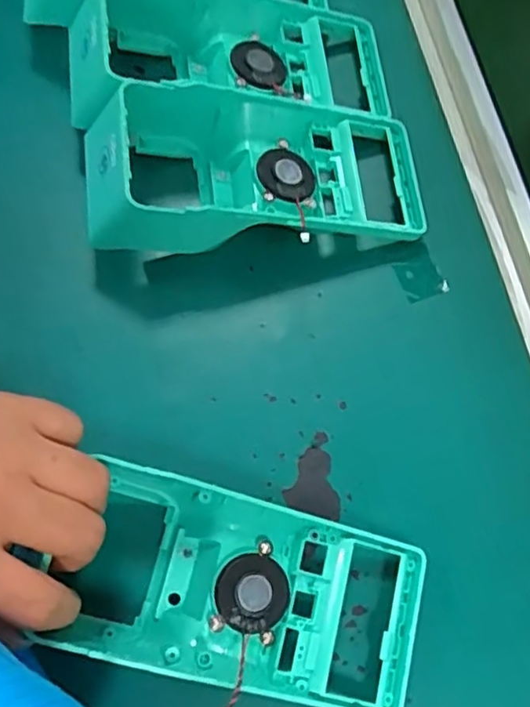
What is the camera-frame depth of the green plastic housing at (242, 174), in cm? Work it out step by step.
Edges: (84, 168), (414, 168)
True size across the line of sight: about 18.4 cm
Apparent size = 414 - 84 = 330 px
Focal length: about 630 px
Depth = focal length * true size / apparent size = 630 * 18.4 / 330 = 35.1 cm
